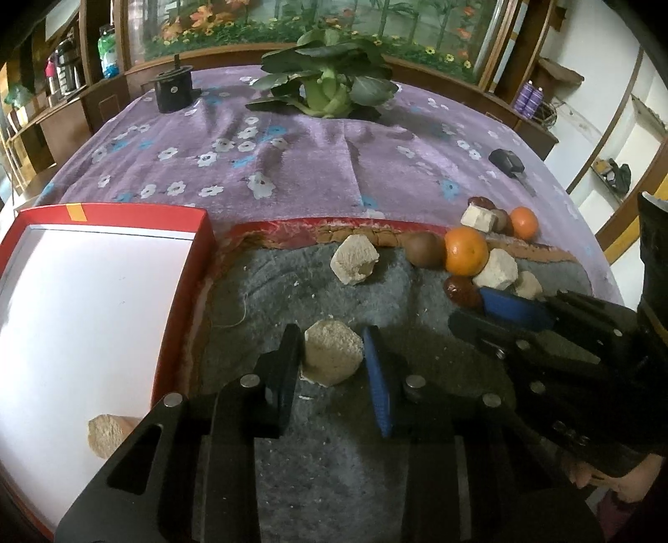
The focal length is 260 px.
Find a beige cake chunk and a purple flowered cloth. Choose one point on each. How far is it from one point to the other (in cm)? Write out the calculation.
Beige cake chunk: at (332, 356), depth ≈ 10.9 cm
Purple flowered cloth: at (292, 168), depth ≈ 21.1 cm
Gap in the image plane ≈ 13.3 cm
Depth gap = 21.1 - 10.9 = 10.2 cm
Distance = sqrt(gap in the image plane^2 + depth gap^2) = sqrt(13.3^2 + 10.2^2) = 16.8 cm
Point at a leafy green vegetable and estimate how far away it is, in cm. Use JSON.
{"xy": [330, 89], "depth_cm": 23.6}
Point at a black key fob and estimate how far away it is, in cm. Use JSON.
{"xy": [505, 160], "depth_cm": 28.5}
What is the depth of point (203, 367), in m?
0.108
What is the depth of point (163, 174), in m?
0.189
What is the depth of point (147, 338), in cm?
11.2
